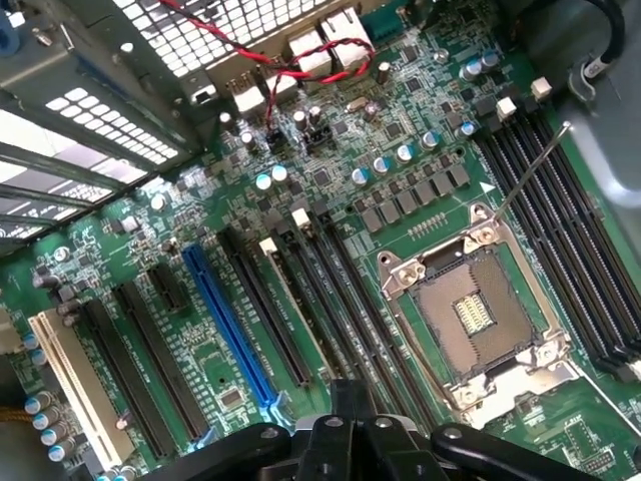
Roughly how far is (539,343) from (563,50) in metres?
0.15

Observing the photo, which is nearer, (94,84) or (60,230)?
(94,84)

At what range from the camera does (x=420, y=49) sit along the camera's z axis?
0.21m

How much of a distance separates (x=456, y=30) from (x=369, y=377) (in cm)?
19.1

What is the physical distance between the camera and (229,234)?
0.20 m

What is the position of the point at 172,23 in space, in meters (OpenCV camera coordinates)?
(-0.052, -0.079, 0.139)

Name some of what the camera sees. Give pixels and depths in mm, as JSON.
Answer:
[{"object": "stick", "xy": [299, 314], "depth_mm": 206}, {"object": "cpu socket", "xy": [479, 317], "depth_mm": 210}]

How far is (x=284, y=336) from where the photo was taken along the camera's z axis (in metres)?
0.20

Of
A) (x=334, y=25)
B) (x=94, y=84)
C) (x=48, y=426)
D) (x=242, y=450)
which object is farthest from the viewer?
(x=48, y=426)

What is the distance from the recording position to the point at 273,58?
0.19 metres

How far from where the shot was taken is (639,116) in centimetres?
17.4

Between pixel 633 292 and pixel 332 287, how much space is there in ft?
0.52

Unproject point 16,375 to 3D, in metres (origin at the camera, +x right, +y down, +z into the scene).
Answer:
(-0.162, 0.070, 0.209)

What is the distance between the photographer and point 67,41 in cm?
10.3

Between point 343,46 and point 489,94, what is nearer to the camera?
point 343,46

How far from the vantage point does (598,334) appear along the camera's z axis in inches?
8.20

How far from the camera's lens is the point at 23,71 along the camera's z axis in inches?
3.97

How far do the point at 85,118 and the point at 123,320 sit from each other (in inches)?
4.60
